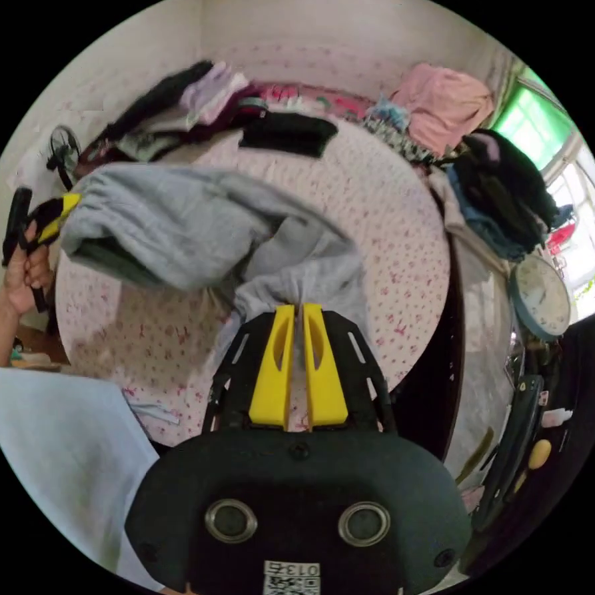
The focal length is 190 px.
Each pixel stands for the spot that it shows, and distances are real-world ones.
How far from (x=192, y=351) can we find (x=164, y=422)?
149mm

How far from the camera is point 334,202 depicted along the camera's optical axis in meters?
0.433

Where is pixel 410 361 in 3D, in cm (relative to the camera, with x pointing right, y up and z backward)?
(22.5, -12.4, -31.7)

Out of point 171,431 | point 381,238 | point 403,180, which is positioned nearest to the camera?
point 171,431

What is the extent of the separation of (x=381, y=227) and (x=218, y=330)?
17.12 inches

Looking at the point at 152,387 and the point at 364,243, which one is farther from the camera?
the point at 364,243

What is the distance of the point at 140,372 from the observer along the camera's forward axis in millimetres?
258

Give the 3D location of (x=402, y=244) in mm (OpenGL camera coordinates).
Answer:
(262, 136, -415)

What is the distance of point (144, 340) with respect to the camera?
276 millimetres

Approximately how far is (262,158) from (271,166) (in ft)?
0.184

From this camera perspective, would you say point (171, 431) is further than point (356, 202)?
No

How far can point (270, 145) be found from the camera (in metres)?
0.480

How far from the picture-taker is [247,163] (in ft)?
1.513

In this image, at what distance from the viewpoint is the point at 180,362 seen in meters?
0.274

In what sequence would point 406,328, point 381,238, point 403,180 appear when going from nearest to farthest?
point 406,328
point 381,238
point 403,180

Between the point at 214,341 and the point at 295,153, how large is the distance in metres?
0.584

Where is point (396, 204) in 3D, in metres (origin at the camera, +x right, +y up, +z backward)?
(0.290, 0.278, -0.469)

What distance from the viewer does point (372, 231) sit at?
415 millimetres

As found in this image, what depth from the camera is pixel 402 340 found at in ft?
1.083

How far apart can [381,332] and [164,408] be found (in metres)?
0.427

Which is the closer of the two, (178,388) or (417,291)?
(178,388)

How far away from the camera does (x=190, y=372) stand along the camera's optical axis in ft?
0.890

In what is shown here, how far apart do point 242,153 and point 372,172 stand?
42.2 centimetres
